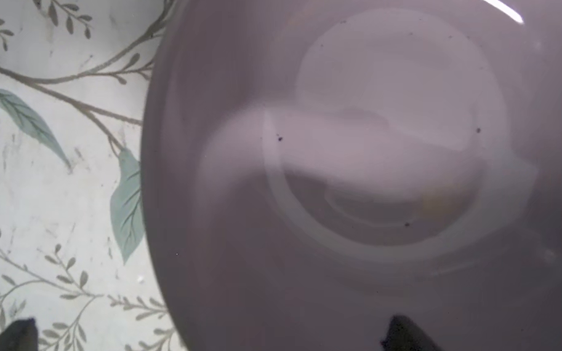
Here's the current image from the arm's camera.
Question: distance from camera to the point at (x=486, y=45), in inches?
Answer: 5.8

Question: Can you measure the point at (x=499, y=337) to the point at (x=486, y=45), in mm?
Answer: 85

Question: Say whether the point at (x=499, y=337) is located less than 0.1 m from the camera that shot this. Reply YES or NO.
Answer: NO

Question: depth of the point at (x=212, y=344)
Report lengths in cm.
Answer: 10.1

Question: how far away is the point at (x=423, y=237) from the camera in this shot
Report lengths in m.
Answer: 0.164

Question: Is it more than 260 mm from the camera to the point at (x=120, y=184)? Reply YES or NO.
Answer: NO

